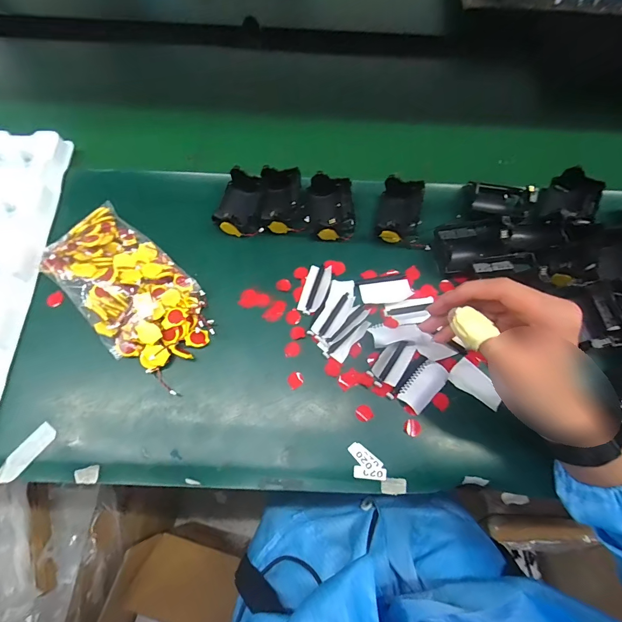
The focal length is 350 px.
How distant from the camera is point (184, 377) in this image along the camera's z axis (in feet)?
1.183

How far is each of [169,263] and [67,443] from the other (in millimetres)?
202

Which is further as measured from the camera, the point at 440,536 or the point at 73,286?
the point at 440,536

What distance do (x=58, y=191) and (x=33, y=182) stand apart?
2.4 centimetres

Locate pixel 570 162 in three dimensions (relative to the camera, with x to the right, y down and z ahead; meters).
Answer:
(0.504, -0.287, 0.687)

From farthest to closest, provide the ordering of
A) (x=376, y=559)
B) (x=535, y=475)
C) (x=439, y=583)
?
(x=376, y=559)
(x=439, y=583)
(x=535, y=475)

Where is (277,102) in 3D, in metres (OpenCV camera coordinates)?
(-0.061, -0.379, 0.656)

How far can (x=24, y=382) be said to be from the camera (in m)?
0.353

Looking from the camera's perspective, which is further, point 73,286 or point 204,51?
point 204,51

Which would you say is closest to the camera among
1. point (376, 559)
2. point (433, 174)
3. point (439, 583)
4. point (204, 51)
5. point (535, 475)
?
point (535, 475)

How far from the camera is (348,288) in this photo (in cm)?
39.6

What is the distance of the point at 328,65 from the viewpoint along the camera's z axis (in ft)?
1.897

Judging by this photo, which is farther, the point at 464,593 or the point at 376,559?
the point at 376,559

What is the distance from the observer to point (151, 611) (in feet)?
1.973

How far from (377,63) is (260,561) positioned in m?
0.719

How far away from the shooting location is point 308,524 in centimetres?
47.4

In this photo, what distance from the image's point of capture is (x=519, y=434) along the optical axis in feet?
1.071

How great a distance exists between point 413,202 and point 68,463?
0.445 meters

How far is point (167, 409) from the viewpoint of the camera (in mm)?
348

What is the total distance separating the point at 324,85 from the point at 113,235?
424 mm

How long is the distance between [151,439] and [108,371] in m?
0.084

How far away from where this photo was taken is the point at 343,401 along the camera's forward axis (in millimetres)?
353

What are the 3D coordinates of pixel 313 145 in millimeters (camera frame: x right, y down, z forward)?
(5, -303, 659)
